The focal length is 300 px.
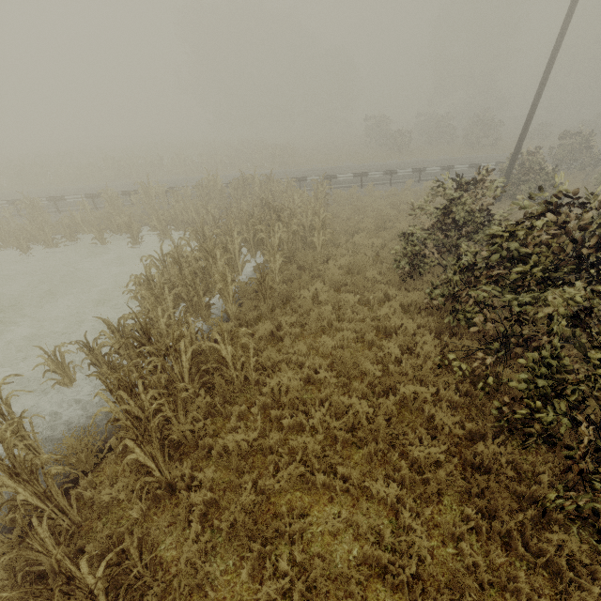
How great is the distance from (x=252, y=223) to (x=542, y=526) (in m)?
10.1

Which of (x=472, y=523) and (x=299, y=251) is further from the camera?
(x=299, y=251)

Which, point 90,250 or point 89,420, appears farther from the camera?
point 90,250

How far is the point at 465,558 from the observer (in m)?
3.80

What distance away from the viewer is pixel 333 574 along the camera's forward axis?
3.66 meters

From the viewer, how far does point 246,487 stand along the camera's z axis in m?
4.63

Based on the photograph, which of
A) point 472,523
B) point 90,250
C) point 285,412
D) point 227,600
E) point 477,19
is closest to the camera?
point 227,600

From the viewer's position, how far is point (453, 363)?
5.93 metres

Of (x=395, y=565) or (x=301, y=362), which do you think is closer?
(x=395, y=565)

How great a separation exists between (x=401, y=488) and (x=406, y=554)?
0.98 metres

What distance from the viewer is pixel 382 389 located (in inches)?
233

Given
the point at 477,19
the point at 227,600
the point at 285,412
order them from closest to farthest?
the point at 227,600, the point at 285,412, the point at 477,19

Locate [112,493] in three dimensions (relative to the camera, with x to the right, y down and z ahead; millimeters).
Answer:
(-2812, 2882, 4488)

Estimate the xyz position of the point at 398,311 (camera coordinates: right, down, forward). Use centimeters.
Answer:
(255, 28, 782)

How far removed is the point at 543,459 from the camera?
15.9 feet

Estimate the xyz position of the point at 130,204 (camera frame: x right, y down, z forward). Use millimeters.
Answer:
(-10215, -5801, 18109)

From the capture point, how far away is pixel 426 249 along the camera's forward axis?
8.55m

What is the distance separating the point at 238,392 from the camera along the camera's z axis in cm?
617

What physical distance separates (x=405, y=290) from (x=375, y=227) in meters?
5.04

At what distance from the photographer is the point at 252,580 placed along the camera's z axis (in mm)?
3715

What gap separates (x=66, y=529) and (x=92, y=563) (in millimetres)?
662
